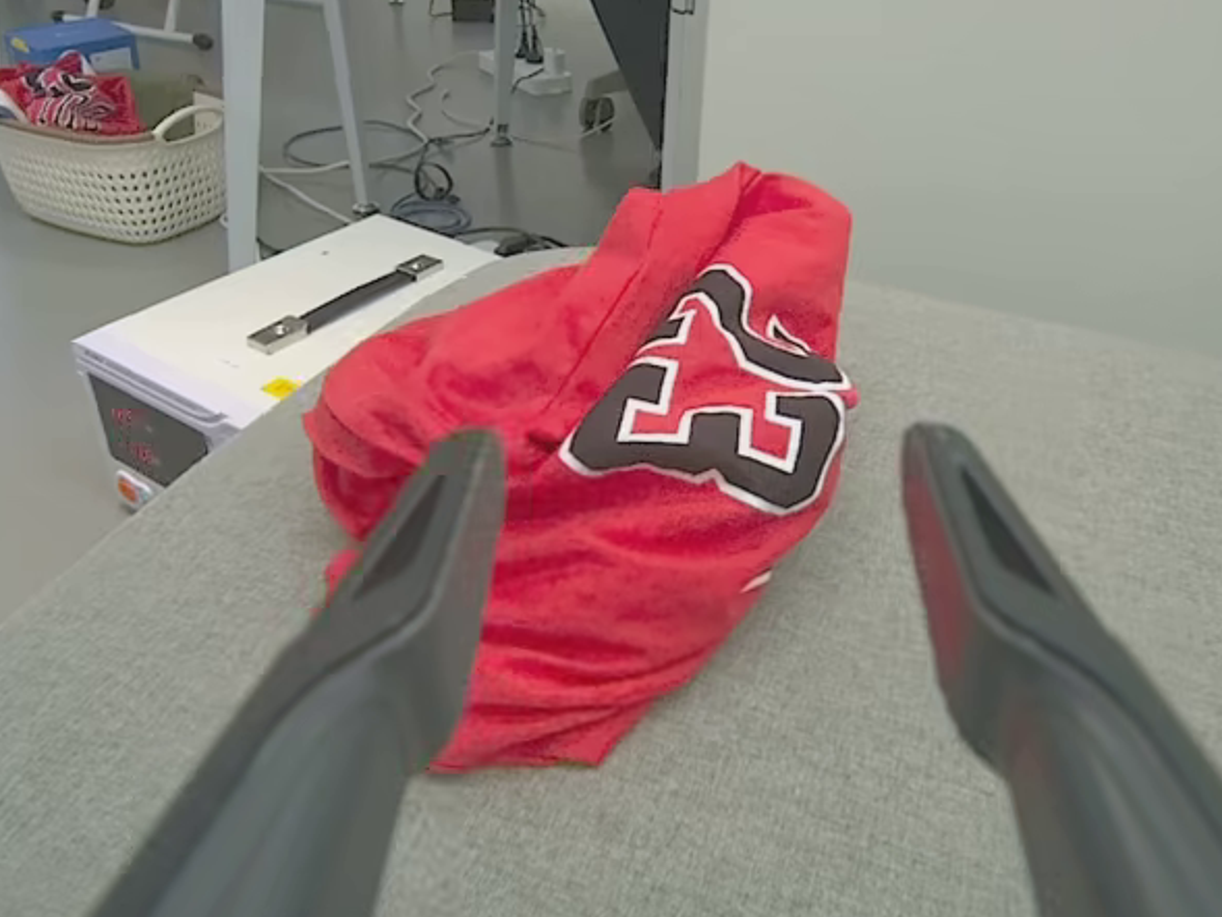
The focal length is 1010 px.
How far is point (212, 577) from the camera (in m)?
0.330
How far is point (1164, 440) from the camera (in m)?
0.393
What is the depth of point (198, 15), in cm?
219.6
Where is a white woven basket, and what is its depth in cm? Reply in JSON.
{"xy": [113, 179], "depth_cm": 126.9}
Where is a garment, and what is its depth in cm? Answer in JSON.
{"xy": [621, 467], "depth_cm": 27.9}
